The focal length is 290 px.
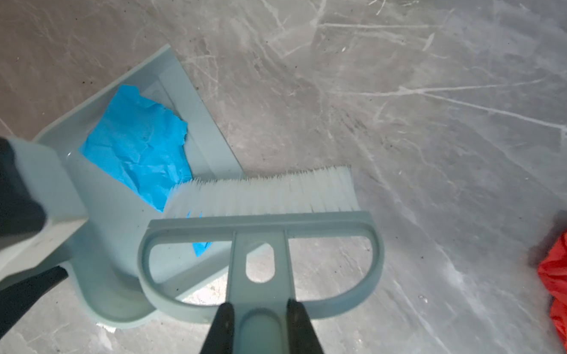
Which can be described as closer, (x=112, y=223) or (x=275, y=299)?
(x=275, y=299)

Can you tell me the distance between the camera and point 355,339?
18.4cm

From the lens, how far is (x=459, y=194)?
17.7cm

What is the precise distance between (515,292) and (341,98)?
0.142 meters

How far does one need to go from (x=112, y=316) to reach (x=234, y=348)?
12.4 cm

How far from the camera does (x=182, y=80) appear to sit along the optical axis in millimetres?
177

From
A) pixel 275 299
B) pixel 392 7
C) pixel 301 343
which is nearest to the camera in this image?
pixel 301 343

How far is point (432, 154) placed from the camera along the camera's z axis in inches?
6.94

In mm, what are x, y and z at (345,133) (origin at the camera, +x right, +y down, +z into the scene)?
(37, -26, 177)

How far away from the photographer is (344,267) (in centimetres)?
18.1

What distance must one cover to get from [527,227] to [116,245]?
24.8 centimetres

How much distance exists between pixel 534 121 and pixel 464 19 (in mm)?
67

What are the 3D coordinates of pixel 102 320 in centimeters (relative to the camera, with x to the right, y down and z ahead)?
(-10.1, 7.5, 16.0)

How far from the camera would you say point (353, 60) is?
17.4 cm

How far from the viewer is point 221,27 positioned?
0.175 meters

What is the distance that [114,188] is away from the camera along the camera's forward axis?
0.598ft

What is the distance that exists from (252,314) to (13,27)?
240 mm

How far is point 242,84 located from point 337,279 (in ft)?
0.413

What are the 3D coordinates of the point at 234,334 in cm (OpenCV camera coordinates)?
(-1.4, 4.0, 8.2)

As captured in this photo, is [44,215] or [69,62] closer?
[44,215]

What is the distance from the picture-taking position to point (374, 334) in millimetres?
183

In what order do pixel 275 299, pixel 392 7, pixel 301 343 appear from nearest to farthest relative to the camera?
pixel 301 343 → pixel 275 299 → pixel 392 7
